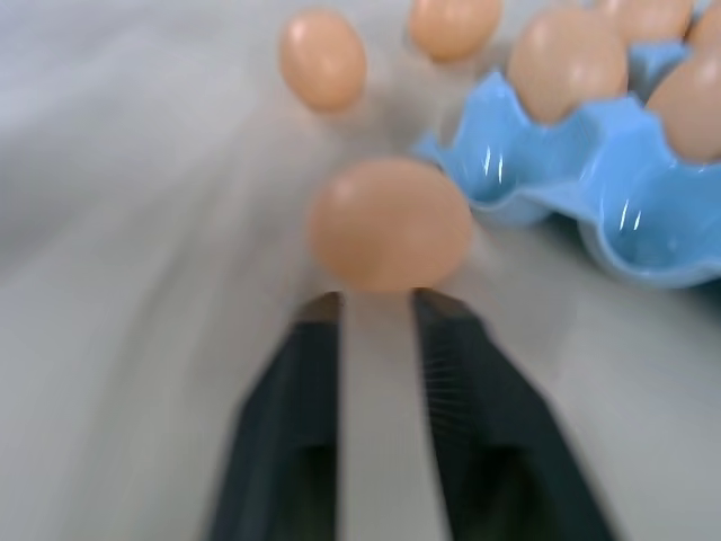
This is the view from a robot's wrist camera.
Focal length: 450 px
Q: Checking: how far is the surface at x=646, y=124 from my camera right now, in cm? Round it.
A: 14 cm.
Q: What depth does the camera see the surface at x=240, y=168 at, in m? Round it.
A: 0.19 m.
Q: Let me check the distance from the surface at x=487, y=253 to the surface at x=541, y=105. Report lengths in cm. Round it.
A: 6 cm.
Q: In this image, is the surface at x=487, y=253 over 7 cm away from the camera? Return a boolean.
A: True
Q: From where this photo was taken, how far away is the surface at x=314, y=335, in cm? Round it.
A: 8 cm.
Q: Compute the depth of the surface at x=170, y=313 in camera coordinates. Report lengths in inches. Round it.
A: 6 in.
